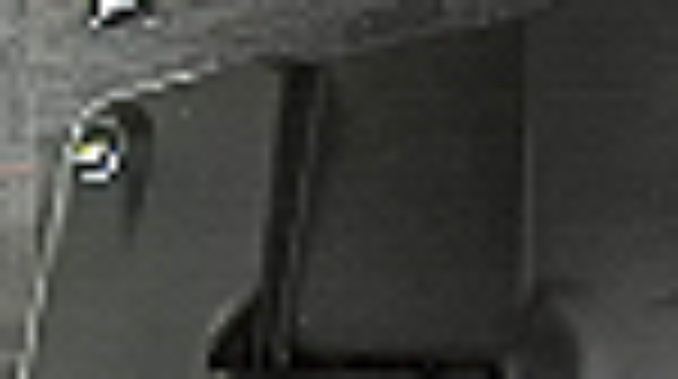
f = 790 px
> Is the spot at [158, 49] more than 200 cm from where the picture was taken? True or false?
False.
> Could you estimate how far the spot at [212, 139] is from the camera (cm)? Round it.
62 cm.
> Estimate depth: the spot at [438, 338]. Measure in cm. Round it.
50 cm.
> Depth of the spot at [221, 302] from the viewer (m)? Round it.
0.57 m.
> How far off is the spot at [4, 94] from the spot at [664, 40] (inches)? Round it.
40 in.
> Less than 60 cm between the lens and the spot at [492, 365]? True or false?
True.
